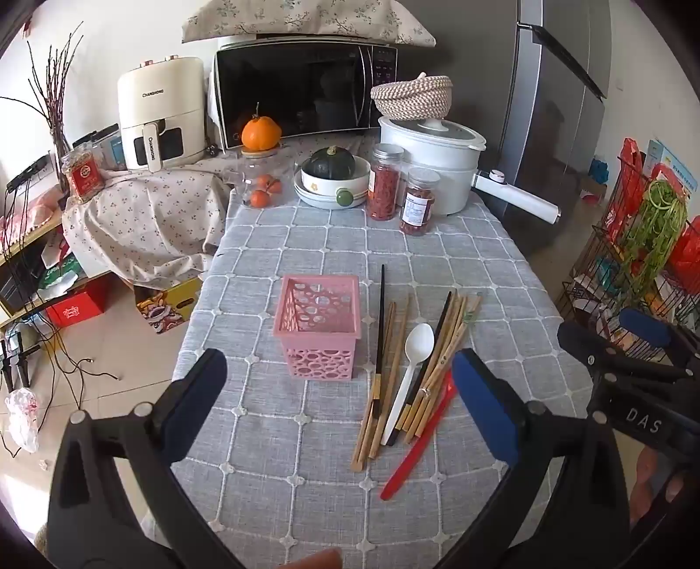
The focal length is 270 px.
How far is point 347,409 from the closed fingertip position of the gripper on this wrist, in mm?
174

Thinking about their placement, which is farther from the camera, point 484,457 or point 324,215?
point 324,215

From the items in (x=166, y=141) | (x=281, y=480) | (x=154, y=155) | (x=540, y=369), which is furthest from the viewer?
(x=166, y=141)

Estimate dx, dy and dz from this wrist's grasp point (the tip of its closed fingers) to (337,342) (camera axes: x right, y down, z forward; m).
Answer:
(-0.001, 0.025, 0.103)

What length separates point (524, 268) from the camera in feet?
1.389

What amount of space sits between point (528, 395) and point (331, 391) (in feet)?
0.828

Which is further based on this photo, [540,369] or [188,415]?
[540,369]

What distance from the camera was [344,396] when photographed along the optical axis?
0.277 m

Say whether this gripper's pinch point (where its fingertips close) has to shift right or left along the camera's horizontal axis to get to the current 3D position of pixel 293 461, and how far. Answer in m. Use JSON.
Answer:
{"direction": "left", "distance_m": 0.044}

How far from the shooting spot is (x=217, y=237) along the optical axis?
24.99 inches

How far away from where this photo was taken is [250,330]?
338 mm

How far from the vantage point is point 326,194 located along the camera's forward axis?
508mm

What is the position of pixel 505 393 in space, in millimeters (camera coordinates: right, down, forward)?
(55, 39, 70)

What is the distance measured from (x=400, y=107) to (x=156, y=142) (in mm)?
511

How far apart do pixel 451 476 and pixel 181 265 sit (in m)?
0.721

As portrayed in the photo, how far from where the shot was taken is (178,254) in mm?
615

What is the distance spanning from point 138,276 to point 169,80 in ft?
1.618

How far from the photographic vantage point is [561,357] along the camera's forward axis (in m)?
0.284

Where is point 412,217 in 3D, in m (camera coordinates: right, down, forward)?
(0.134, -0.104, 0.465)

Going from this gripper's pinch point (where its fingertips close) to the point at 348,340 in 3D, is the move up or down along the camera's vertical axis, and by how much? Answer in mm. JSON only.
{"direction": "down", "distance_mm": 22}

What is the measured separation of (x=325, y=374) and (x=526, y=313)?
0.330 m

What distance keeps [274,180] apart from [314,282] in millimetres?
397

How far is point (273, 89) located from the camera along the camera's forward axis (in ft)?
1.577

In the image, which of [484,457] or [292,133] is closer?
[484,457]

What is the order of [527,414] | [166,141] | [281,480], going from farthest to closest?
1. [166,141]
2. [281,480]
3. [527,414]

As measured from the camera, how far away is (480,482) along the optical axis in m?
0.187

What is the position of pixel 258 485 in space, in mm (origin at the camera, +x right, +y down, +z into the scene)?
(-78, 205, 196)
